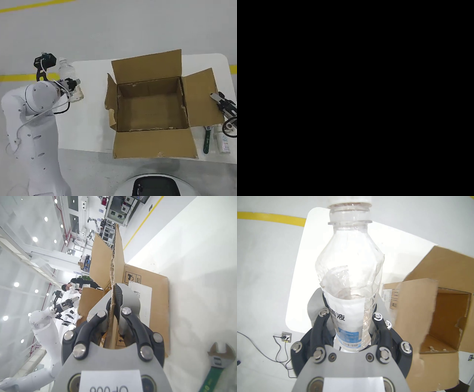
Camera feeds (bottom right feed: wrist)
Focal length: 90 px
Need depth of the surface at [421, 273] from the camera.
I'd estimate 22.3 centimeters.

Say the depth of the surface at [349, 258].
About 6.3 centimeters from the camera.

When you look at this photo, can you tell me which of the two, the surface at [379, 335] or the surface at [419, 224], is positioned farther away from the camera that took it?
The surface at [419, 224] sits farther back.

